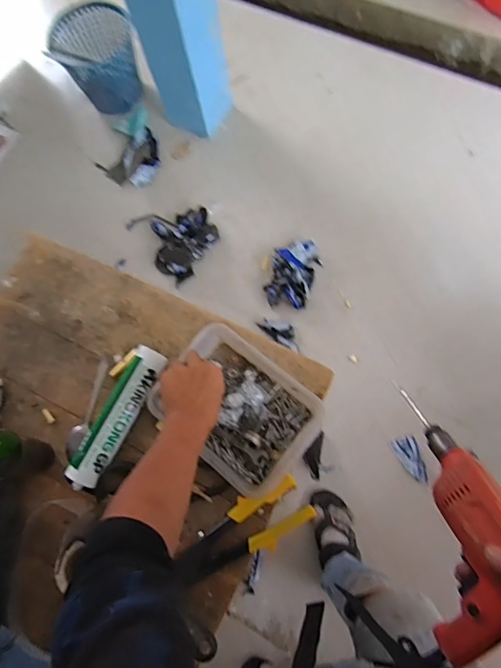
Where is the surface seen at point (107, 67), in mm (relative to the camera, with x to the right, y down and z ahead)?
(-504, -936, 1560)

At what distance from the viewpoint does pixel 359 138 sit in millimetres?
1611

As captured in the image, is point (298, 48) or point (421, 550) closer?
point (421, 550)

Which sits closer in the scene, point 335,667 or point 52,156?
point 335,667

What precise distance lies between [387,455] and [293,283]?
602mm

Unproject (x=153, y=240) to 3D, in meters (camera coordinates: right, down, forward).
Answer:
(-0.337, -0.326, 1.540)

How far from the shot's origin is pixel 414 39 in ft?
6.08

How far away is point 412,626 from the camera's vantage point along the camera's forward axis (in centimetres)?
63.1

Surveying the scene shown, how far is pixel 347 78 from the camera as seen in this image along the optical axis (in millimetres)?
1554

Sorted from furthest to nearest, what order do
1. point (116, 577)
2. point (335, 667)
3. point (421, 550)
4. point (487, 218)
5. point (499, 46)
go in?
point (499, 46)
point (487, 218)
point (421, 550)
point (335, 667)
point (116, 577)

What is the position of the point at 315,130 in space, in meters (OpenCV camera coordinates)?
(0.237, -0.738, 1.613)

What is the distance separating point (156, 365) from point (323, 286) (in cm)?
87.9

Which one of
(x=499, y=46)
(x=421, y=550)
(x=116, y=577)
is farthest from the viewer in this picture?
(x=499, y=46)

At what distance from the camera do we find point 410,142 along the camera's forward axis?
5.273 ft

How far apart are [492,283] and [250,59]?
112.3cm

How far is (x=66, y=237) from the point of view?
1.61 metres

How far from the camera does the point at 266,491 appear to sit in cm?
62.9

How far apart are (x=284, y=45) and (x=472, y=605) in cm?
166.4

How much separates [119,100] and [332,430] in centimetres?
140.5

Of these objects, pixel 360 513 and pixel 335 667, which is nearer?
pixel 335 667

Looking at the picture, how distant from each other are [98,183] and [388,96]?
109.9 centimetres

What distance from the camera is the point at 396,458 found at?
131.9 cm

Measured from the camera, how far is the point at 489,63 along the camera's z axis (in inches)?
69.79
